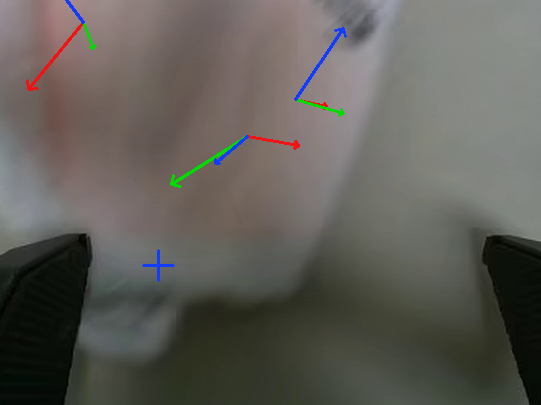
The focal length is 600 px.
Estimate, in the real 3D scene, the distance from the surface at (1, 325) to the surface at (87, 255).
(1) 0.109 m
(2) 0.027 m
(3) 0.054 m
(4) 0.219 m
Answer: 2
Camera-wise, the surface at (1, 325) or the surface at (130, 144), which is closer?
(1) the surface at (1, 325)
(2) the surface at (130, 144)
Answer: 1
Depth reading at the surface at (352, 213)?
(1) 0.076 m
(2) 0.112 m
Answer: 2
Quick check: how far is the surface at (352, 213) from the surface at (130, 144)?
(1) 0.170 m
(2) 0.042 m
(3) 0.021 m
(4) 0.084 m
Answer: 2
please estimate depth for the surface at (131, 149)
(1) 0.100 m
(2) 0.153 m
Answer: 1
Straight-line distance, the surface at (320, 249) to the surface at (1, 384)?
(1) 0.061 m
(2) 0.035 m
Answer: 1
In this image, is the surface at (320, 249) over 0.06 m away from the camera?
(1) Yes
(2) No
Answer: 1
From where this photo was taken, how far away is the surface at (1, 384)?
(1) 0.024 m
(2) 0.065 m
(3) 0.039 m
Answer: 2
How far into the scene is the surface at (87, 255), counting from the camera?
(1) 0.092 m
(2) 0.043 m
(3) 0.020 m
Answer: 1
